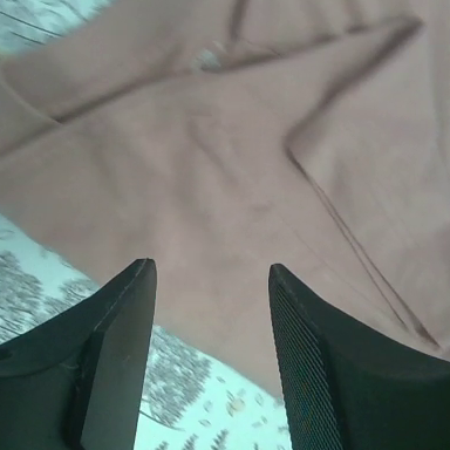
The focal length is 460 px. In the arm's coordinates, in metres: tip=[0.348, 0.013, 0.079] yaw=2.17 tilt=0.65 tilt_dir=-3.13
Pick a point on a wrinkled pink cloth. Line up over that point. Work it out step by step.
Wrinkled pink cloth: pixel (347, 143)
Spot straight below the gripper: (153, 210)
Error right in the picture ≈ 0.099 m
Error up in the picture ≈ 0.024 m
Picture right, in the arm's axes = (cos(yaw), sin(yaw)) = (cos(2.17), sin(2.17)) = (-0.564, 0.826)
Picture up, in the arm's axes = (-sin(yaw), cos(yaw)) = (-0.826, -0.564)
Move = error right × picture right + error up × picture up = 0.099 × (-0.564, 0.826) + 0.024 × (-0.826, -0.564) = (-0.076, 0.068) m
Goal = tip + move = (0.348, 0.013) + (-0.076, 0.068) = (0.272, 0.081) m
Distance to move = √((-0.076)² + 0.068²) = 0.102 m
Lined up before the move (within 0.02 m)? 0.102 ≥ 0.02, so no
